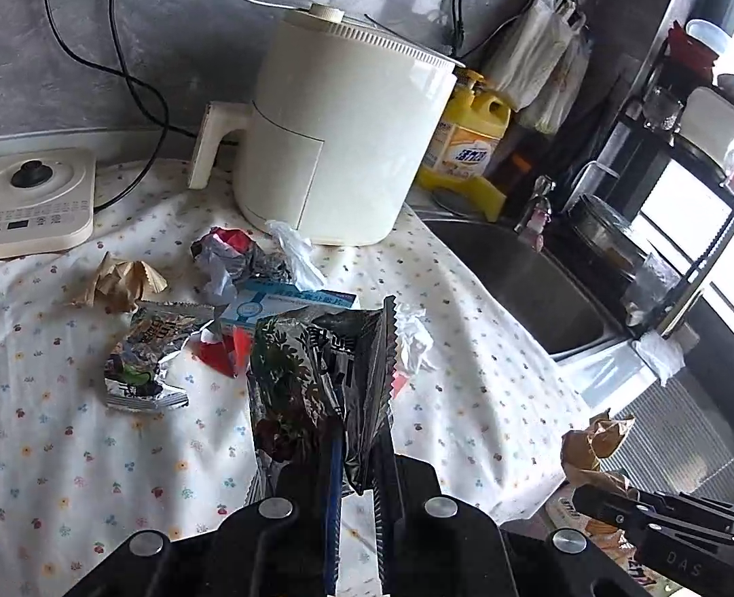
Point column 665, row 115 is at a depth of 59.4 cm.
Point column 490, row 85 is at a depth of 66.8 cm.
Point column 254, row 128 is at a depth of 42.0 cm.
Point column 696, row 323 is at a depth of 70.4 cm.
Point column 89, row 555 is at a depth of 16.9 cm.
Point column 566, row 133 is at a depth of 76.5 cm.
